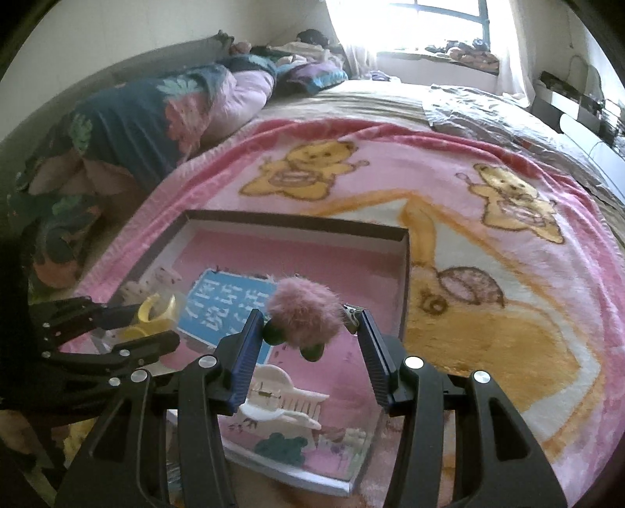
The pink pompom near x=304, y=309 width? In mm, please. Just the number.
37

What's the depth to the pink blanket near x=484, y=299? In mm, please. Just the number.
190

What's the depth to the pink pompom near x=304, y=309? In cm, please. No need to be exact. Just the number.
11

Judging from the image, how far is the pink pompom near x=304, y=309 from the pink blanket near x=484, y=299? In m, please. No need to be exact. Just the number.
0.20

